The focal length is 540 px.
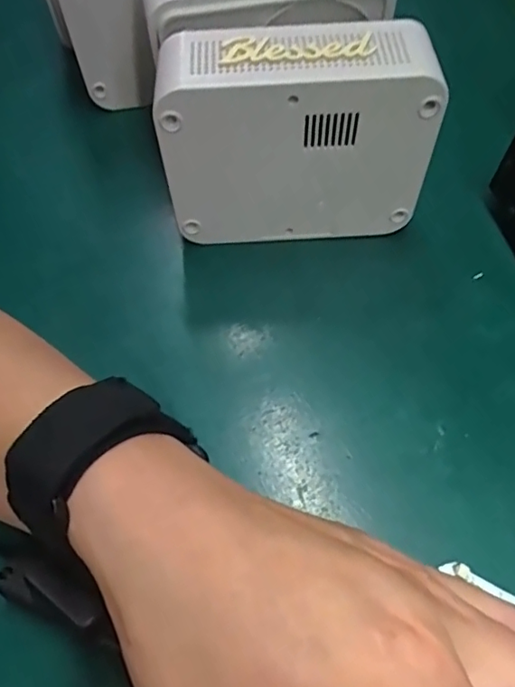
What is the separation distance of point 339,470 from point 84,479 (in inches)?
5.07

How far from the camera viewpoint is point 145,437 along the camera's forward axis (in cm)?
16.9

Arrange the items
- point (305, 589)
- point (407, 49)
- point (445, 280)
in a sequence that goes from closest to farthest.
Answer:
point (305, 589) → point (407, 49) → point (445, 280)

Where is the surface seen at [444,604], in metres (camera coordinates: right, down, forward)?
(0.053, 0.074, 0.154)

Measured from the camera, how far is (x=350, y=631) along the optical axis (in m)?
0.132

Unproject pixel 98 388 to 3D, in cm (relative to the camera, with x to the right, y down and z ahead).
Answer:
(-5.1, 1.4, 17.5)

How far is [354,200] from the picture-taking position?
281 millimetres

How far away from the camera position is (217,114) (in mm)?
232

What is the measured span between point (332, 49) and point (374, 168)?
0.187ft

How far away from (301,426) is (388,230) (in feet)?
0.403

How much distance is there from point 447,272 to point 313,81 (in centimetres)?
13.1

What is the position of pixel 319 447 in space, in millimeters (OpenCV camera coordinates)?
(29, 49, 252)

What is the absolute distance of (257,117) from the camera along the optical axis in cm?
23.5

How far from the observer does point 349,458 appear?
9.80 inches

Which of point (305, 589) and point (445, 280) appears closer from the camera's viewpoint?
point (305, 589)

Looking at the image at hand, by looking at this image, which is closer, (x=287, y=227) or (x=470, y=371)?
(x=470, y=371)

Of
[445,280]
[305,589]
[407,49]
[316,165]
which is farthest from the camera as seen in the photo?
[445,280]

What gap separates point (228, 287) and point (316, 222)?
62 mm

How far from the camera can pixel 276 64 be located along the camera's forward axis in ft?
0.744

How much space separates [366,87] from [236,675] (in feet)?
0.702

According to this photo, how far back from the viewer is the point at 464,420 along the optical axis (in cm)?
25.5

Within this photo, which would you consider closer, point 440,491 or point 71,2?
point 440,491

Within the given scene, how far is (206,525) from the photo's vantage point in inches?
5.64
